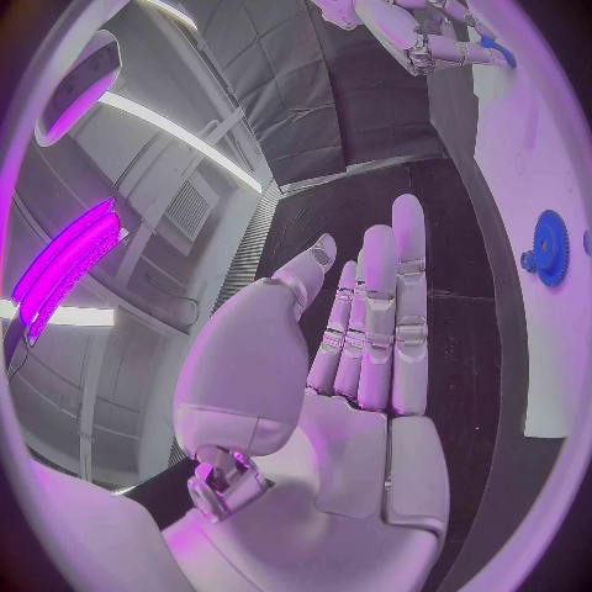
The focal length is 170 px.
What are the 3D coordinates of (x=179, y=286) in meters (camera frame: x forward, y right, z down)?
(1.450, -1.220, -0.087)

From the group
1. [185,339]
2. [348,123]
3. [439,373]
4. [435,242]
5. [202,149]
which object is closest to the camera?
[439,373]

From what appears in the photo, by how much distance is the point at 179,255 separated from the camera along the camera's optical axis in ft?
4.760

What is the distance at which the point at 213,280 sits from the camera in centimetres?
154.2

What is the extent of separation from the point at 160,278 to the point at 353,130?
6.375ft

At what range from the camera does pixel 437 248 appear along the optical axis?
61.8 centimetres

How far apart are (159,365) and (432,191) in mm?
2322

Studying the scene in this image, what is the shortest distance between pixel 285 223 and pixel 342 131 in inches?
27.28

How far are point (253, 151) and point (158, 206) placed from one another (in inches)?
66.73

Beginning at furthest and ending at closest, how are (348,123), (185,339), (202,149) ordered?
(185,339)
(202,149)
(348,123)

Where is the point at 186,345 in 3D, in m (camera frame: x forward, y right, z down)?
(1.337, -1.052, 0.365)

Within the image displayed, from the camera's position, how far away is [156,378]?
1134 millimetres

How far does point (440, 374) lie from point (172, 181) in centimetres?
234.4

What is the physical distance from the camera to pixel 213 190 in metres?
1.693

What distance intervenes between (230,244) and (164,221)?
0.738 meters

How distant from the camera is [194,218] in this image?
1536 mm

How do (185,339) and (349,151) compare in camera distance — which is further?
(185,339)

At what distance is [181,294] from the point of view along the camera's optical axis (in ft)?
4.803

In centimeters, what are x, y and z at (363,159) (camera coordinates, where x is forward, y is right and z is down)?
(103.1, 47.4, -81.8)

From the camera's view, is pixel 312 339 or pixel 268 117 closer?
pixel 312 339

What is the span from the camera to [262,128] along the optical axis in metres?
1.068

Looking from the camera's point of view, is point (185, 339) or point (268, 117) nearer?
point (268, 117)

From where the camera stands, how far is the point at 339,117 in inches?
34.47
